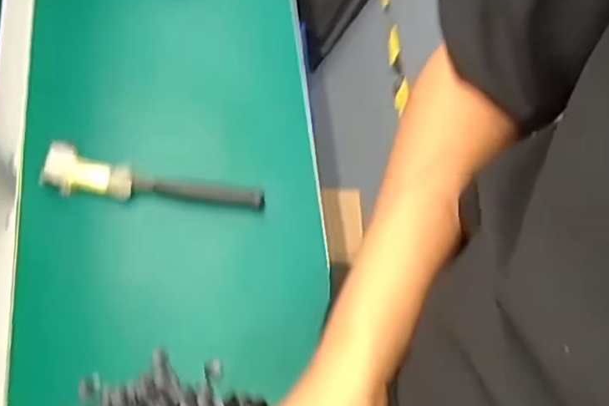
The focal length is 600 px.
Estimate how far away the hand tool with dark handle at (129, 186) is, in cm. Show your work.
Endpoints: (44, 159), (261, 211)
Physical span: about 26.1 cm
Apparent span = sqrt((261 - 44)^2 + (211 - 159)^2) = 223 px
Distance = focal length * physical span / apparent span = 600 * 26.1 / 223 = 70.2 cm
